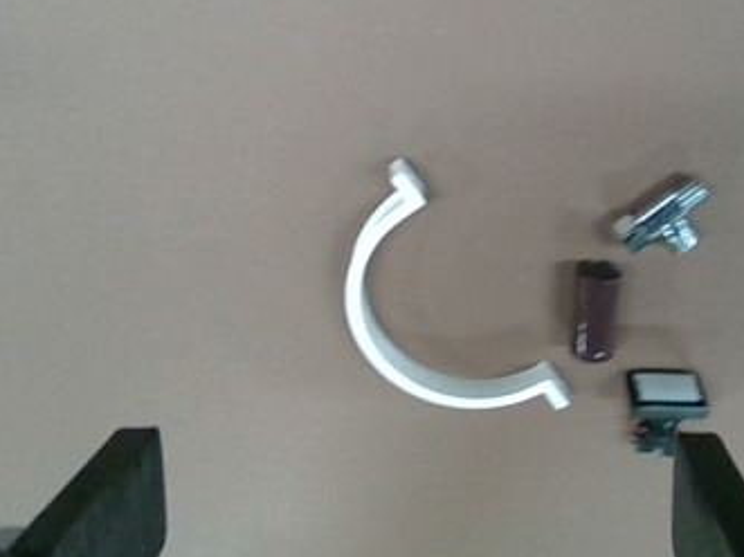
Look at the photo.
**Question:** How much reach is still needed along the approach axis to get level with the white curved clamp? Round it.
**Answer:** roughly 41 cm

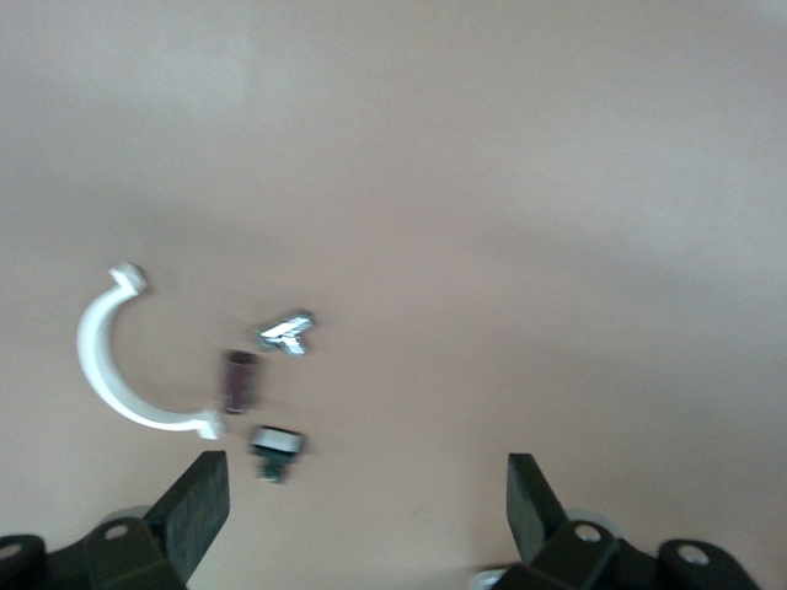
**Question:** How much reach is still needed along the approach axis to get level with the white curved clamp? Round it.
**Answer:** roughly 32 cm

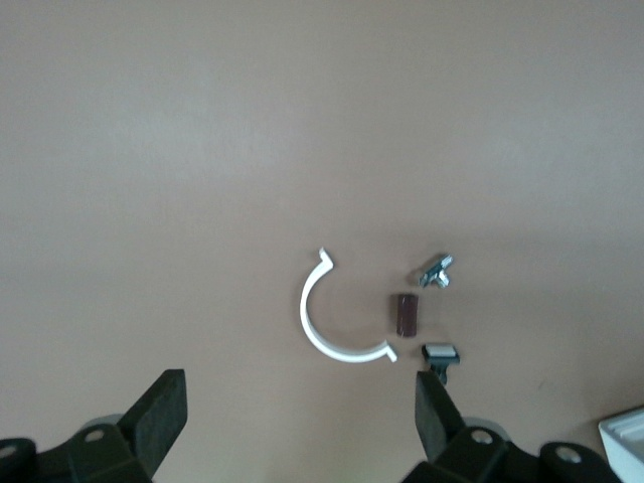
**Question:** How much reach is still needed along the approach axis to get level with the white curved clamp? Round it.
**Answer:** roughly 41 cm

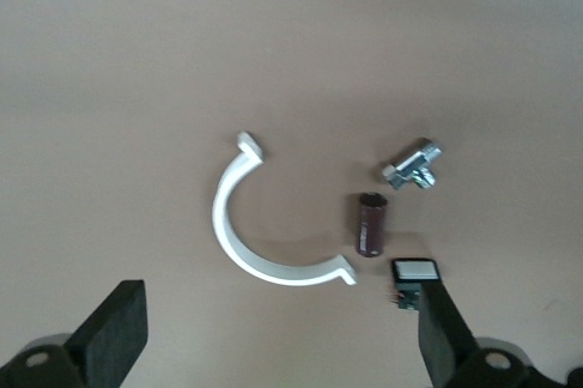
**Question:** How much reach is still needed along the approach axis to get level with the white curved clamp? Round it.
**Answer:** roughly 32 cm

